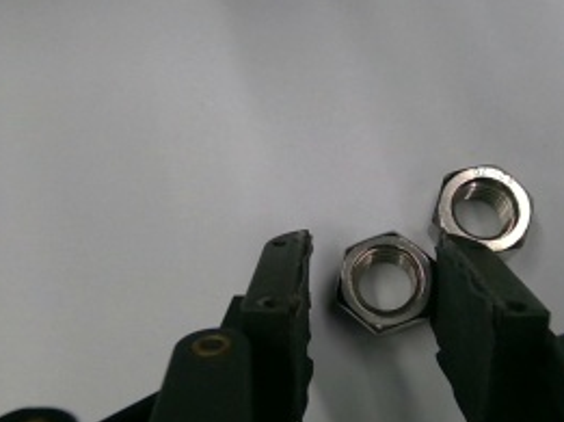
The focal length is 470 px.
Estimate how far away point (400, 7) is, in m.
0.139
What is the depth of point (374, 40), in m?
0.136
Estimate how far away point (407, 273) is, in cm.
11.4
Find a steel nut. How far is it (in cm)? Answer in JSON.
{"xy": [387, 249], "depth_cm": 10.5}
